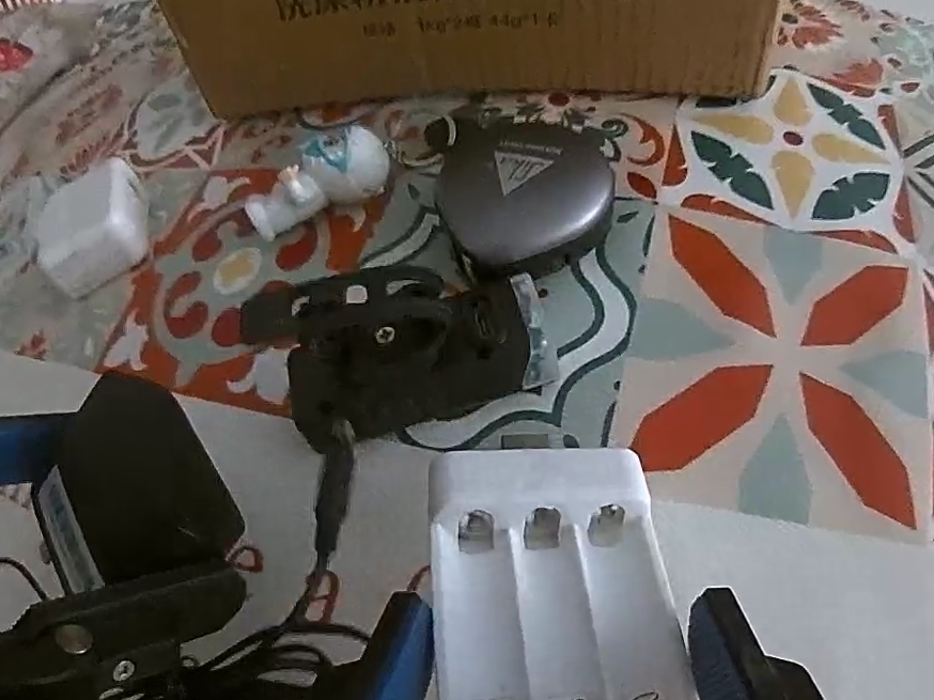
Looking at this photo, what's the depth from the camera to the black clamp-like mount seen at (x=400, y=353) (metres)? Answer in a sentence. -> From the viewpoint of this photo, the black clamp-like mount seen at (x=400, y=353) is 0.155 m away.
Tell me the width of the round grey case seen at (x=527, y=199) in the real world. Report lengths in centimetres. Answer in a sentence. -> The width of the round grey case seen at (x=527, y=199) is 5.1 cm.
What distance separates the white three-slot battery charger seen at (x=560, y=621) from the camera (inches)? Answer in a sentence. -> From the viewpoint of this photo, the white three-slot battery charger seen at (x=560, y=621) is 4.8 in away.
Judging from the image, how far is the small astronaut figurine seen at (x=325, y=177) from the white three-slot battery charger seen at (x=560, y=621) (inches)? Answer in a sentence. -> Measured point to point, the small astronaut figurine seen at (x=325, y=177) and the white three-slot battery charger seen at (x=560, y=621) are 6.4 in apart.
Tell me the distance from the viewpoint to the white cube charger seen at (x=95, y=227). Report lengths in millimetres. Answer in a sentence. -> The range from the camera to the white cube charger seen at (x=95, y=227) is 191 mm.
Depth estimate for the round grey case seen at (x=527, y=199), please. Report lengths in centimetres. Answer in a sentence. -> Relative to the camera, the round grey case seen at (x=527, y=199) sits at a depth of 17.8 cm.
